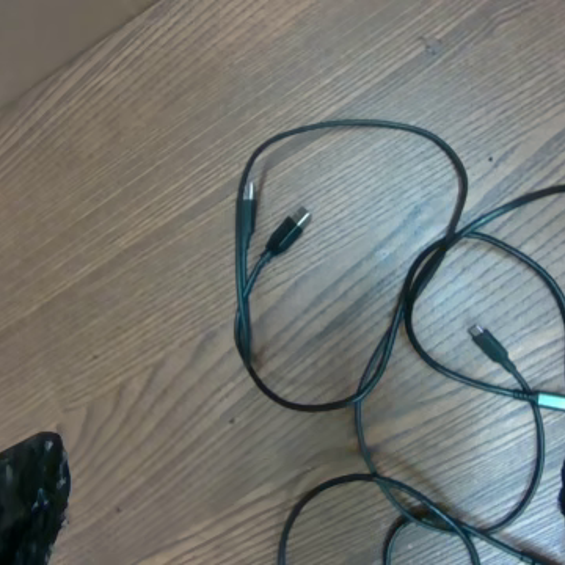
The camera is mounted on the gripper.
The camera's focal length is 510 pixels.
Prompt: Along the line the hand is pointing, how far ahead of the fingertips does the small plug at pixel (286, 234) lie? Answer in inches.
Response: 11.1 in

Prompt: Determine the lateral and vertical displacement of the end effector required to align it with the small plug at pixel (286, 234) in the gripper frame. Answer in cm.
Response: left 2.6 cm / down 6.1 cm

